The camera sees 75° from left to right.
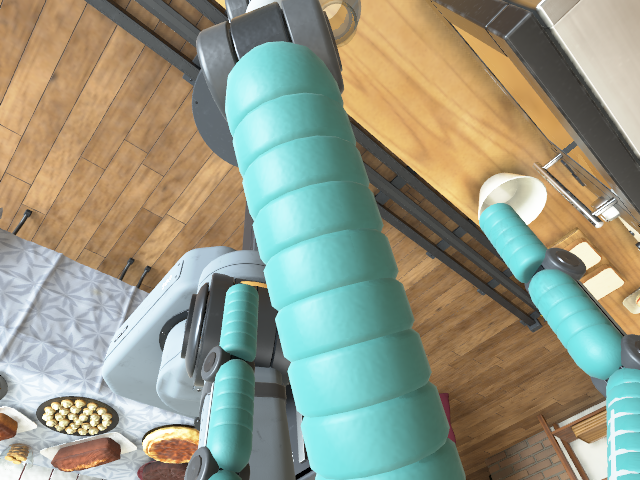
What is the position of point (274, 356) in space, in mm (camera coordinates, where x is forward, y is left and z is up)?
(365, 40, -103)

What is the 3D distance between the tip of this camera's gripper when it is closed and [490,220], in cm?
6.5

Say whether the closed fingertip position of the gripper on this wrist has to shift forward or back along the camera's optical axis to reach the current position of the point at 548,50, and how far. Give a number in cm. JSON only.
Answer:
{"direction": "forward", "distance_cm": 20.5}

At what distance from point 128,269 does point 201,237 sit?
0.415 meters

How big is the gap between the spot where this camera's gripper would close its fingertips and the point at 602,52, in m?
0.363

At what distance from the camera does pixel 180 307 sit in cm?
52.9

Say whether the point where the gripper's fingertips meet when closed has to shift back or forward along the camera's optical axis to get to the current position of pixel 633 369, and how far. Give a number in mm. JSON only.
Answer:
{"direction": "back", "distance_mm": 56}

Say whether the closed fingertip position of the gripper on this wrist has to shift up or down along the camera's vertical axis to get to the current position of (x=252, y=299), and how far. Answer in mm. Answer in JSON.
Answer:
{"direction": "down", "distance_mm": 47}

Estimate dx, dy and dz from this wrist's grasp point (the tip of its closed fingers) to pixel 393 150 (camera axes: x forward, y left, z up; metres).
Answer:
(0.575, -0.123, 0.143)

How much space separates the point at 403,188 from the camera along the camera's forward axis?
1.878 meters

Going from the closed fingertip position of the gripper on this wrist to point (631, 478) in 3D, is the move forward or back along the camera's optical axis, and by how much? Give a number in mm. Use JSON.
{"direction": "back", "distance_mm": 82}

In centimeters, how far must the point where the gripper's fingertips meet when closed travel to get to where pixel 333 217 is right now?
13.1

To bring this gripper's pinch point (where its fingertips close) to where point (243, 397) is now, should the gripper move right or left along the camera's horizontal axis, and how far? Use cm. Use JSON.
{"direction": "left", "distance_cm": 3.8}

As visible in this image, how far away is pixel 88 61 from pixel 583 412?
4109mm

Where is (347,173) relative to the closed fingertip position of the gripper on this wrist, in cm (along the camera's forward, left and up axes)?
(-12.7, 0.7, -1.1)

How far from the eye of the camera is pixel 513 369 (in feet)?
9.553

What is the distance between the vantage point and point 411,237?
6.599ft

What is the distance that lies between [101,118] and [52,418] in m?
1.100

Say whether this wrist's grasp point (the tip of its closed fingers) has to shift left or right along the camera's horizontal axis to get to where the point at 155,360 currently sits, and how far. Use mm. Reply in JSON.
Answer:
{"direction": "left", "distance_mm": 244}

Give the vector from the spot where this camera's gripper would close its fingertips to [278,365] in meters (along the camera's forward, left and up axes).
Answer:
(0.193, 0.047, -0.131)
